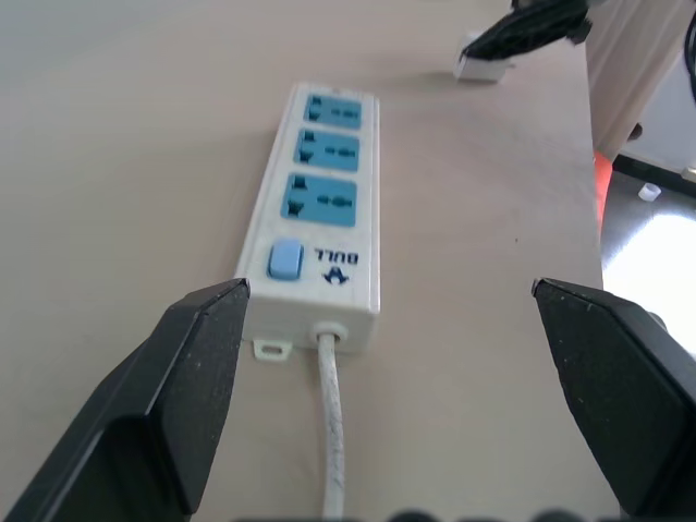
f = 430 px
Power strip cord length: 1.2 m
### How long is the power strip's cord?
The power strip's cord is 1.2 m long.

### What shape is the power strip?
A long rectangular block

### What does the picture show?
It shows a white and blue power strip on a pale surface between two black gripper fingers.

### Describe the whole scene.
A white power strip with blue socket panels and a blue switch lies on a plain pale surface, its white cord running toward the camera. Black gripper fingers reach in from both sides. At the upper right, a black object meets a small white item, and a shiny floor is visible beyond the edge of the surface.

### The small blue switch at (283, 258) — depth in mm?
About 164 mm.

